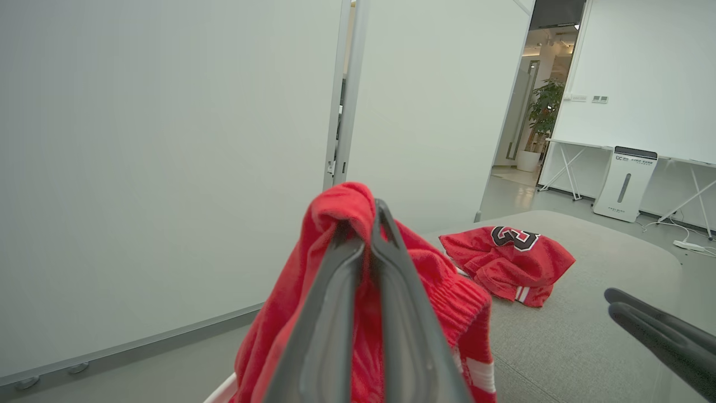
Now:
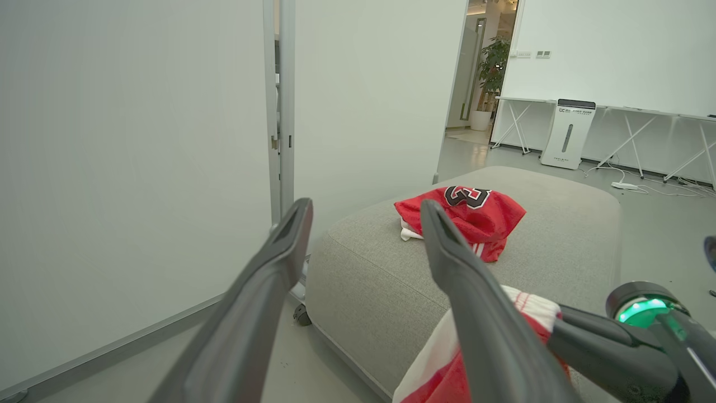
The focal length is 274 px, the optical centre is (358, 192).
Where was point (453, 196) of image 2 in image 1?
[500, 236]
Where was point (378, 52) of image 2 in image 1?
[432, 92]
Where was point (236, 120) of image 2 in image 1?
[301, 145]
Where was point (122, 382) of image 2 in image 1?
[167, 370]
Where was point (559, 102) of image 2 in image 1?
[616, 149]
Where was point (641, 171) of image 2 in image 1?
[709, 231]
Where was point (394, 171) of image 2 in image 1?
[436, 205]
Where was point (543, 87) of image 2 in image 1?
[599, 132]
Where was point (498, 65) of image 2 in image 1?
[550, 106]
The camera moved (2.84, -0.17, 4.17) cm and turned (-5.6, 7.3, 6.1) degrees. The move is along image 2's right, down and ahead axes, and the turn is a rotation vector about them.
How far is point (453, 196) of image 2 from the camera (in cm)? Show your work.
In image 1: (500, 236)
Lens distortion: small
With the camera's turn undone = (500, 236) rotated by (5.6, -7.3, -6.1) degrees = (460, 195)
Disparity in x = 460 − 453 = 7 px, too small to triangulate
Estimated depth ≈ 49.8 cm
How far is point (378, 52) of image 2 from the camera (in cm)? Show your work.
In image 1: (432, 92)
Lens distortion: small
With the camera's turn undone = (432, 92) rotated by (5.6, -7.3, -6.1) degrees = (385, 58)
Disparity in x = 385 − 378 = 7 px, too small to triangulate
Estimated depth ≈ 90.1 cm
